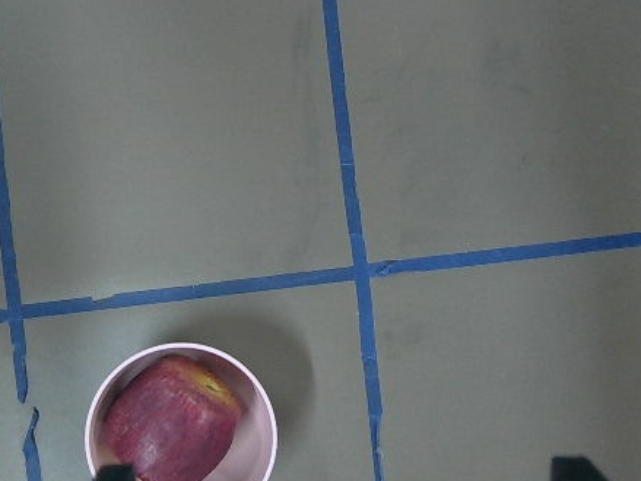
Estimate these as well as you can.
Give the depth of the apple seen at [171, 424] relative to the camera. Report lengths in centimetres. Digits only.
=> 40.7
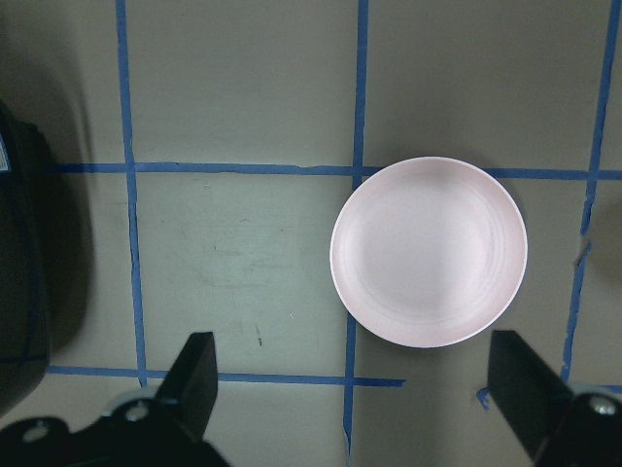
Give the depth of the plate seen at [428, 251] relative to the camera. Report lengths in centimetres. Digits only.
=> 48.3
